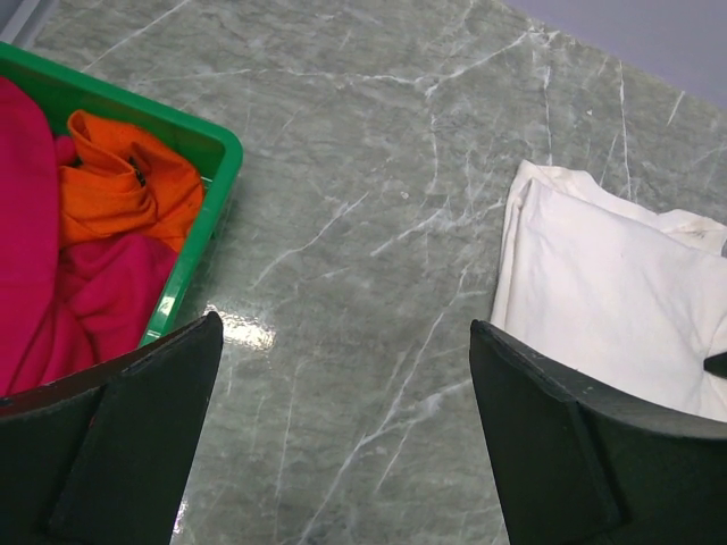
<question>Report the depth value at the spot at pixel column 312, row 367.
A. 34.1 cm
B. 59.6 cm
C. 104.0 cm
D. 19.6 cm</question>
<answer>A.</answer>
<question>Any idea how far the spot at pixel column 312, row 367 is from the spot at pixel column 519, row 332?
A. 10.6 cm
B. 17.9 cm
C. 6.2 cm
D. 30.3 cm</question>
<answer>B.</answer>
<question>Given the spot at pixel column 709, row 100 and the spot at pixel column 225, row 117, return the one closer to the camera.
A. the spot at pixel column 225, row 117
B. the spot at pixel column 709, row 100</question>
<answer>A.</answer>
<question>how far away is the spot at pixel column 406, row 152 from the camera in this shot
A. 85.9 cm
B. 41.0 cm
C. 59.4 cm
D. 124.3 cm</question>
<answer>B.</answer>
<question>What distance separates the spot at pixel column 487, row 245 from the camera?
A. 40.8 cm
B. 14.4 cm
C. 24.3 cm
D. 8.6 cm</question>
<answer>A.</answer>
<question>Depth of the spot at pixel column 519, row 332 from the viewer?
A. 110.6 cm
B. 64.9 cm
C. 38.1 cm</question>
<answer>C.</answer>
